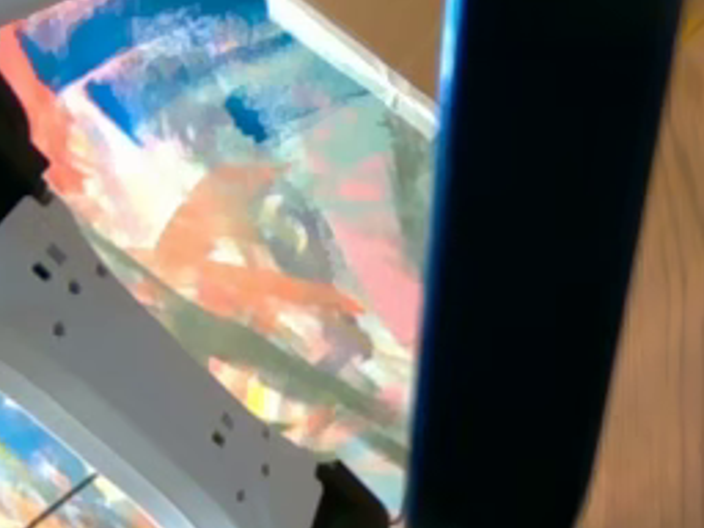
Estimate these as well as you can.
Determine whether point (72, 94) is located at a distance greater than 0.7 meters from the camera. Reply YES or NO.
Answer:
YES
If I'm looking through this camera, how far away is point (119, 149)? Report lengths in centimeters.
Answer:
Close to 109.2 centimeters.
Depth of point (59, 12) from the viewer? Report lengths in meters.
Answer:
Estimated at 1.004 meters.
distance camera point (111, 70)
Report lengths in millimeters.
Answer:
Depth: 1033 millimeters.
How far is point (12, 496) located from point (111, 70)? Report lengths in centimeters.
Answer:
Close to 92.4 centimeters.
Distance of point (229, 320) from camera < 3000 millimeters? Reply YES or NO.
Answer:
YES
